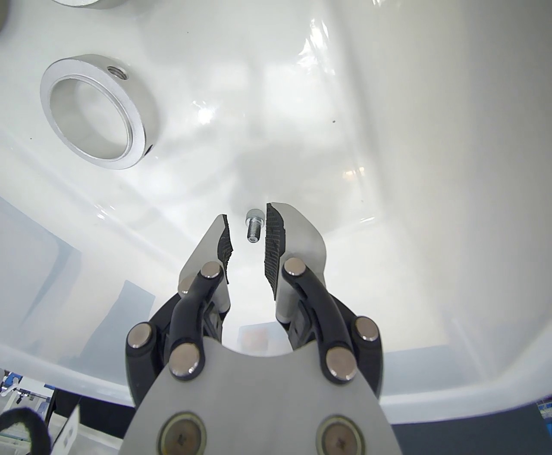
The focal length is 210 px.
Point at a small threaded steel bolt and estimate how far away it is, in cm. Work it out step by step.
Pixel: (253, 226)
Edges: (255, 208), (255, 242)
Span in the image = 242 - 208 = 34 px
Physical span: about 2.3 cm
Depth = focal length * physical span / span in the image = 210 * 2.3 / 34 = 14.2 cm
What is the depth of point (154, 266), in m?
0.19
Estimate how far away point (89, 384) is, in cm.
10.8
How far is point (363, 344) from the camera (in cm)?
6.5
